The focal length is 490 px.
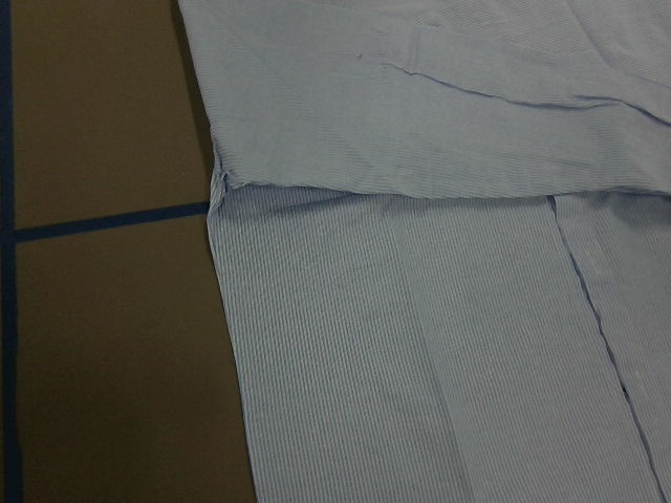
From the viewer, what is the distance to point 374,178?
365 mm

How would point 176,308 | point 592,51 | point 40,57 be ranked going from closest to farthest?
point 176,308
point 40,57
point 592,51

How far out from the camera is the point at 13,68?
0.366m

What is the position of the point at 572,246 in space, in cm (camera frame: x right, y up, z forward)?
(18.3, 0.6, 37.7)

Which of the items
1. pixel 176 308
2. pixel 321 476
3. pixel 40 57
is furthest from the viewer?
pixel 40 57

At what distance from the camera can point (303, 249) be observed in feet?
1.117

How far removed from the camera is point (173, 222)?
33.9cm

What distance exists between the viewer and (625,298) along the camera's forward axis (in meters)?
0.367

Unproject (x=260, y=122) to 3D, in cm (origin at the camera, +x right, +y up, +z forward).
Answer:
(-5.6, 9.8, 36.2)

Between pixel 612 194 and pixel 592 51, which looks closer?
pixel 612 194

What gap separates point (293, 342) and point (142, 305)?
0.101m

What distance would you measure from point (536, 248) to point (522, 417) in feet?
0.414

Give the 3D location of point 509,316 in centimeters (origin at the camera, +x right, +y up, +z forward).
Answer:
(12.4, -4.5, 35.0)

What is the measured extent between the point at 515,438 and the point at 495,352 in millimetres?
57

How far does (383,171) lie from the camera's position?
1.211ft

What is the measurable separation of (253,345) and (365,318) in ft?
0.252

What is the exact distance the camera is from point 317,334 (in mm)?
322

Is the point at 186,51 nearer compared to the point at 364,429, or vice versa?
the point at 364,429

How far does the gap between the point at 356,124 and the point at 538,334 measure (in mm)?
206

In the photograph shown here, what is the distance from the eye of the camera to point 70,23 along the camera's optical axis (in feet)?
1.259

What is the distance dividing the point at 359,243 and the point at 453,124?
0.443 ft

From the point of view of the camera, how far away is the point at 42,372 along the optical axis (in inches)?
11.78

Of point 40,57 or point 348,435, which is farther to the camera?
point 40,57
